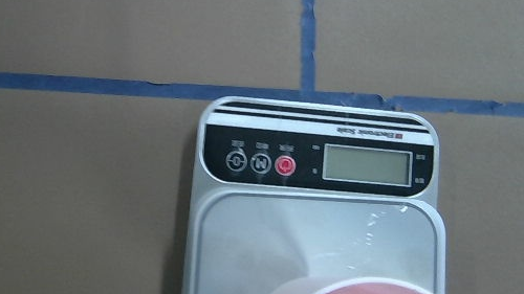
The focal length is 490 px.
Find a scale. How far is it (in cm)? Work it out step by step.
Location: (308, 190)
Endpoints: (188, 240), (444, 262)
Apparent size = √((444 - 188)² + (262 - 240)²) = 257 px
Physical size ≈ 14.8 cm
Distance from the camera = focal length × physical size / apparent size = 490 × 14.8 / 257 = 28.2 cm
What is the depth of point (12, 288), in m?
0.290
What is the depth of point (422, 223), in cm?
28.1
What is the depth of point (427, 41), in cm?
32.9
